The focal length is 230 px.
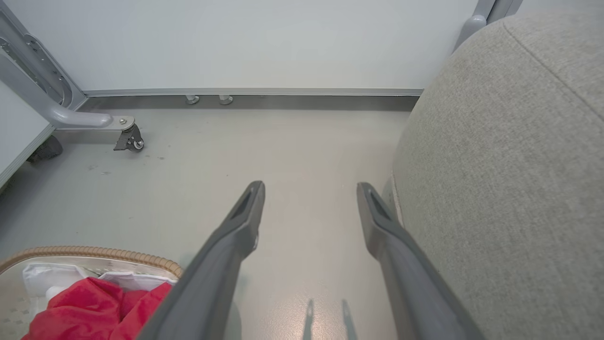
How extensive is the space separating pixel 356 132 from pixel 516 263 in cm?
46.2

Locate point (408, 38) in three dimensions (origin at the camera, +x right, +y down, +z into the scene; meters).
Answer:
(0.211, -0.257, 0.447)

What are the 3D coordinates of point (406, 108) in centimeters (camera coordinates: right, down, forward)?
(27.8, -16.1, 60.7)

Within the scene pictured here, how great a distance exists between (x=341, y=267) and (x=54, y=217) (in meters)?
0.607

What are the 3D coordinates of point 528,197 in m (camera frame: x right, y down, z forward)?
(0.131, 0.016, 0.129)

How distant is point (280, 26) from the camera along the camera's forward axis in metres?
0.450

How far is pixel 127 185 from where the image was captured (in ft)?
1.678

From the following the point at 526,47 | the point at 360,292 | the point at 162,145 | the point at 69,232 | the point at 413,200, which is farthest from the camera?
the point at 162,145

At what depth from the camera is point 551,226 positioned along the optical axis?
11.5 cm

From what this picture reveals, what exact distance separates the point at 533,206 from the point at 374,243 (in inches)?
4.38

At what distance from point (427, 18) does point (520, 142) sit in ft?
1.285

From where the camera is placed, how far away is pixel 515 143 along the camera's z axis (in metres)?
0.143

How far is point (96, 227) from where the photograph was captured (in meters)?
0.452

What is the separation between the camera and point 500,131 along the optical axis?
154 millimetres

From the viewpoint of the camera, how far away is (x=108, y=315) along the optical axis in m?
0.251

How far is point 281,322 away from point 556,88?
1.290ft

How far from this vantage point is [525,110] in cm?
14.4

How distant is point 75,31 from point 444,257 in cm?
78.4

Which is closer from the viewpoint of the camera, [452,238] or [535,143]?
[535,143]

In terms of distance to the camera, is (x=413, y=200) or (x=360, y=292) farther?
(x=360, y=292)

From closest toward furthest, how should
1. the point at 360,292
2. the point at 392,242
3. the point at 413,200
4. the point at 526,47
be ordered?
the point at 392,242 < the point at 526,47 < the point at 413,200 < the point at 360,292

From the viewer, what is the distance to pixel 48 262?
277 millimetres

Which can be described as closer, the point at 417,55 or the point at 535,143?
the point at 535,143
